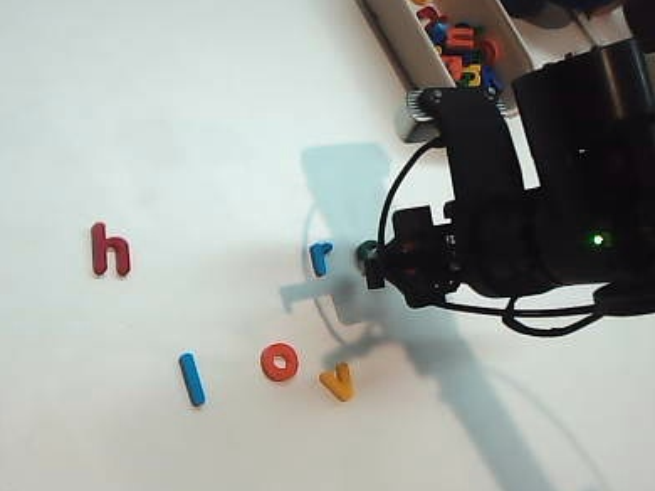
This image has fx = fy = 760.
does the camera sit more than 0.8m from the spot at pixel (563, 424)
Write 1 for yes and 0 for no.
0
